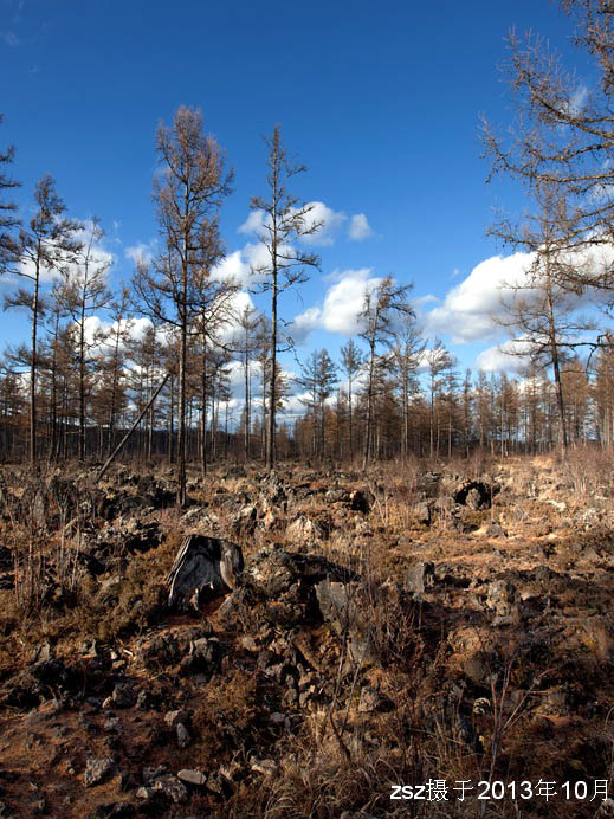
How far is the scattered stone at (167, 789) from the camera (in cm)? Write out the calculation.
Endpoints: (153, 779), (187, 800)
Real size ~ 28.3 cm
Size in pixels = sqrt((187 - 153)**2 + (800 - 779)**2) = 40 px
Focal length ~ 490 px
Depth = focal length * real size / size in pixels = 490 * 28.3 / 40 = 346.7 cm
